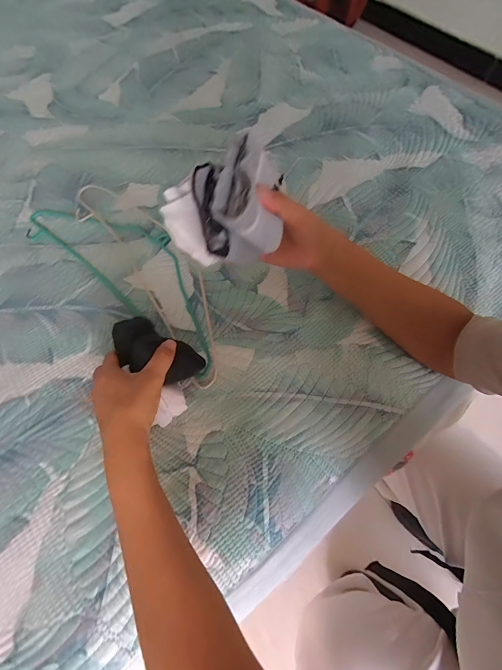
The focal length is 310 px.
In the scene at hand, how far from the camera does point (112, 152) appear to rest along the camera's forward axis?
1.874 feet

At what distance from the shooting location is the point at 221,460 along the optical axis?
362 millimetres

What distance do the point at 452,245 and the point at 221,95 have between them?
1.737ft

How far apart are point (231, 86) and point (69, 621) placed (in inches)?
33.86

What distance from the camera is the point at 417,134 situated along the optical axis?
542 mm

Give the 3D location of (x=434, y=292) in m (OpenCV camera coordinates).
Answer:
(0.222, -0.051, 0.376)

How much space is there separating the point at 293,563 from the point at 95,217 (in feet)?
1.818

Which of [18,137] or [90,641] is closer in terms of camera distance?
[90,641]

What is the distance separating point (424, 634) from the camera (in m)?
0.390

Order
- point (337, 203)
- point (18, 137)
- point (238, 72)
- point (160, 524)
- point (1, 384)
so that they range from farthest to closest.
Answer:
point (238, 72) > point (18, 137) > point (337, 203) > point (1, 384) > point (160, 524)

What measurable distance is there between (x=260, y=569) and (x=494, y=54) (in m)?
1.825

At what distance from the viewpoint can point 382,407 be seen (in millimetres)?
388

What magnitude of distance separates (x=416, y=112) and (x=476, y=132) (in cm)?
10.8

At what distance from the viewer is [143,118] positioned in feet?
1.970

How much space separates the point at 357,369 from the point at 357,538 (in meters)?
0.556

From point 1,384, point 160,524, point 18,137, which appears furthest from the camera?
point 18,137

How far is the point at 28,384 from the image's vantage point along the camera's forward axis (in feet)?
1.285

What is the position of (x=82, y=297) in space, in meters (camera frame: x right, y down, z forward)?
(-0.242, -0.054, 0.447)

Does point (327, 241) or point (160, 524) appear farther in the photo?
point (327, 241)

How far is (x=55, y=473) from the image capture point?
35.3 centimetres

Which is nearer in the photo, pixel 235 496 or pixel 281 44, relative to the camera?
pixel 235 496

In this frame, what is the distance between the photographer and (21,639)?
0.985 ft

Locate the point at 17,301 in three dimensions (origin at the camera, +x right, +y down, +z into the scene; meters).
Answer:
(-0.335, -0.048, 0.446)
